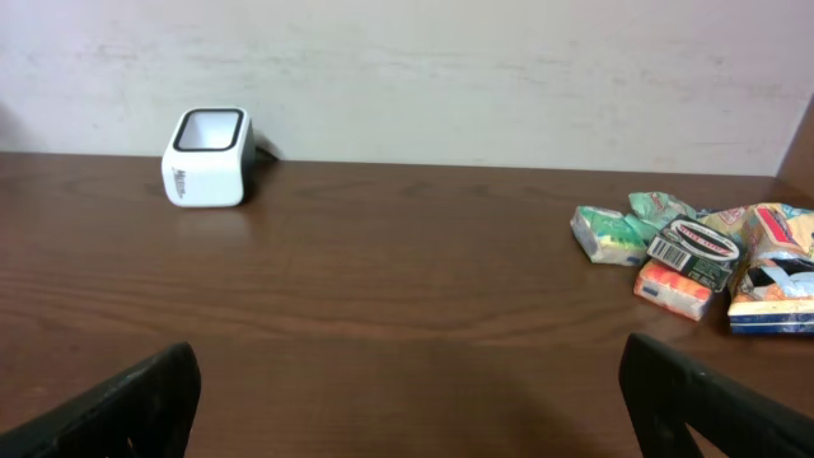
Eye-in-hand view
<question>How far must I translate sideways so my jaws align with the packets at (702, 260)?</question>
<answer>25.2 cm to the right</answer>
<question>How far are the tips of the gripper jaws from the scanner at (207, 155)?</question>
<answer>44.5 cm</answer>
<question>Still short of the packets at (702, 260) after the jaws advance 44 cm straight ahead? Yes or no?</question>
<answer>no</answer>
